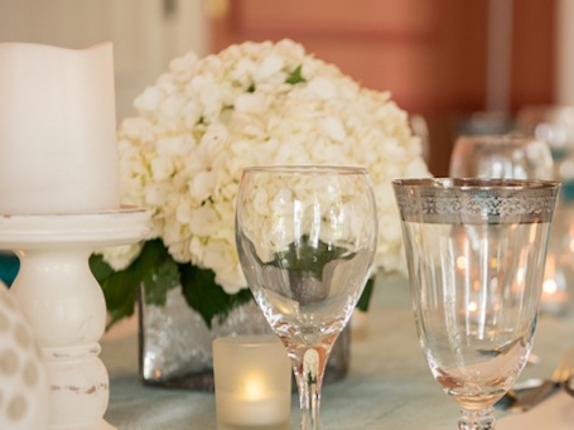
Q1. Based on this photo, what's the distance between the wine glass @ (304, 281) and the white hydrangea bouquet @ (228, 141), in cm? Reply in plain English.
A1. The 3D distance between the wine glass @ (304, 281) and the white hydrangea bouquet @ (228, 141) comes to 23.4 cm.

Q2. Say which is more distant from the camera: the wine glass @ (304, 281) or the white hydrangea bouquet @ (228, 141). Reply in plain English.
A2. Between the white hydrangea bouquet @ (228, 141) and the wine glass @ (304, 281), the one that lies farther from the camera is the white hydrangea bouquet.

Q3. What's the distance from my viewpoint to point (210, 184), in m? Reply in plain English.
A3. From the viewpoint of this photo, point (210, 184) is 1.399 m away.

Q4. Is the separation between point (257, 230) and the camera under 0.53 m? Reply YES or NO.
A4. NO

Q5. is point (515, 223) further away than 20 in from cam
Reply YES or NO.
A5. YES

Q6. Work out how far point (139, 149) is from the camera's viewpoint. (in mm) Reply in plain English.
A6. The camera sees point (139, 149) at a depth of 1437 mm.

